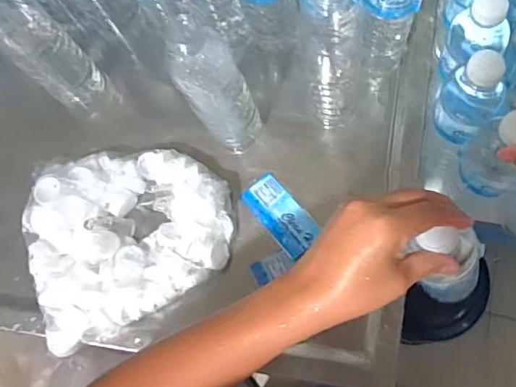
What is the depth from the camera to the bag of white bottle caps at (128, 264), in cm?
56.0
